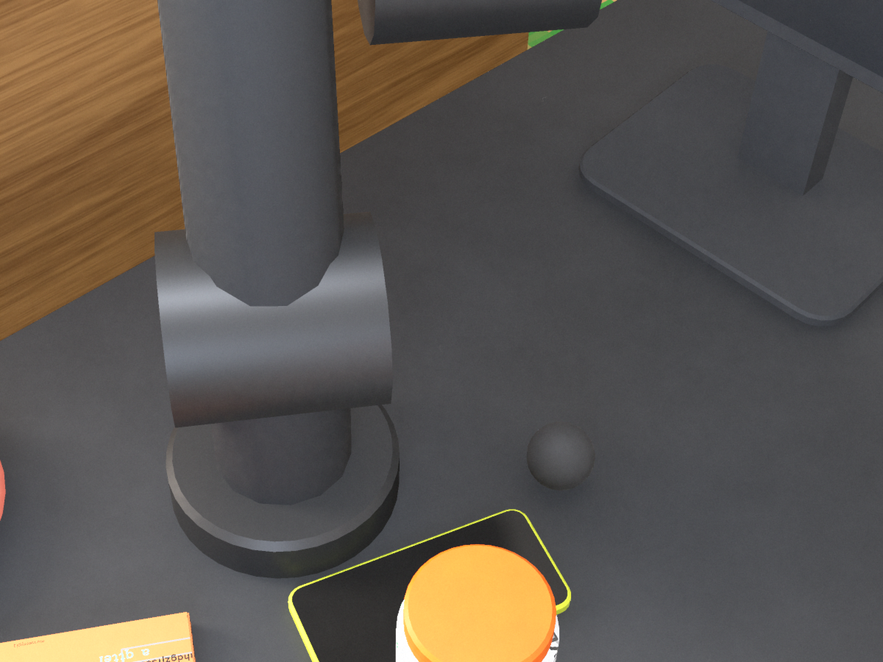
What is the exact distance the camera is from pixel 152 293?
39.50 inches

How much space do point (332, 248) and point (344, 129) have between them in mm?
774

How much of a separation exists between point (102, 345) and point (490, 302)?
248 millimetres

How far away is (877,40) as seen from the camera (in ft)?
3.07

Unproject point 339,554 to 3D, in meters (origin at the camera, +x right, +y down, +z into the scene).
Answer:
(-0.056, 0.124, 0.861)

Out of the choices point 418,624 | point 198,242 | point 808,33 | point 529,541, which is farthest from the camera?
point 808,33

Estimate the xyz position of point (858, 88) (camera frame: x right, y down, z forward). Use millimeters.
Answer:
(311, -181, 1160)

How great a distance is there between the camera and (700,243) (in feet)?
3.39

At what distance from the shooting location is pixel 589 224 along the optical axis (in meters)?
1.06

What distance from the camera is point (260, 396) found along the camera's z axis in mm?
763

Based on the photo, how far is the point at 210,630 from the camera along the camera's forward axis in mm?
844

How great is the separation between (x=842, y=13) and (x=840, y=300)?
18.4cm

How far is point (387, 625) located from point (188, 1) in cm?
35.6

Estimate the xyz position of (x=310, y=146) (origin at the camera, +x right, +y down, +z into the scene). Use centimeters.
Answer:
(-6.0, -8.5, 71.3)

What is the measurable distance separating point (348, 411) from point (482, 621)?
0.610ft

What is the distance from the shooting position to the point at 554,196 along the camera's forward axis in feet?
3.52

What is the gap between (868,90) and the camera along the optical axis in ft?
3.80

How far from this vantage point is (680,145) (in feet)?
3.60

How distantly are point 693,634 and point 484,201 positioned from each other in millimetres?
352

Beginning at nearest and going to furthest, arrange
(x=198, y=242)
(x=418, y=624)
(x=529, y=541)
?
(x=418, y=624) < (x=198, y=242) < (x=529, y=541)

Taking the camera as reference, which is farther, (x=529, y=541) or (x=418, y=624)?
(x=529, y=541)

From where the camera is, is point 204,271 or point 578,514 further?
point 578,514
